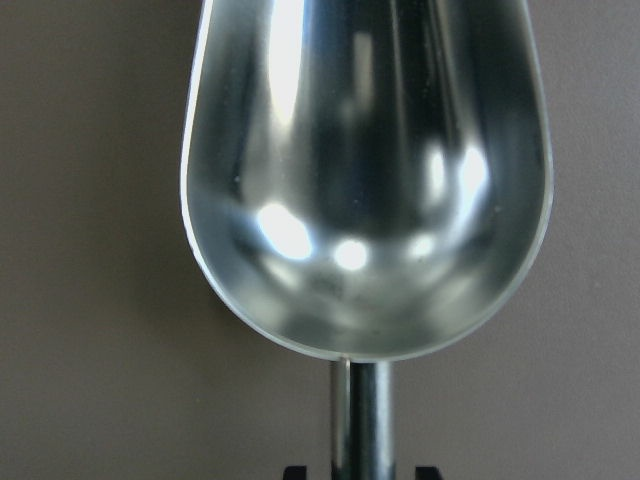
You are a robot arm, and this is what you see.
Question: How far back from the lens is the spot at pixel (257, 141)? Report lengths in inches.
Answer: 5.6 inches.

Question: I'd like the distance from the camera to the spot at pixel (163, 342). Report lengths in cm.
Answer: 17.8 centimeters.

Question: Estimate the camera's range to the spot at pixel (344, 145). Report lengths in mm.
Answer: 143 millimeters.

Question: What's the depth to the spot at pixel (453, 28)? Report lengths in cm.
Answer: 13.8 centimeters.

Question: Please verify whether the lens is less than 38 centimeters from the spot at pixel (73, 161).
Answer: Yes.

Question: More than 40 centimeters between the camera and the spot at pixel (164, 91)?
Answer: No.

